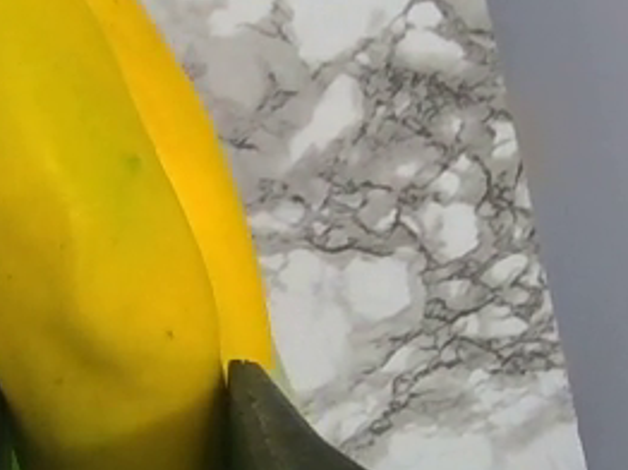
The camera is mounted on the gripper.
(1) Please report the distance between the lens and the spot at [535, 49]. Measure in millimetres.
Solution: ~403 mm
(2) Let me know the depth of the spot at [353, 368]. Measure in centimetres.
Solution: ~33.7 cm
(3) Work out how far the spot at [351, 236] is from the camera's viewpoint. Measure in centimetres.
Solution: ~33.7 cm
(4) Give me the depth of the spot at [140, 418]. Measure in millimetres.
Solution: ~119 mm
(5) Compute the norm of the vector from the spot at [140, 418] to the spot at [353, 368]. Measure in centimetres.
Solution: ~22.2 cm
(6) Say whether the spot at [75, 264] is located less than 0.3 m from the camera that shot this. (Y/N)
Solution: Y
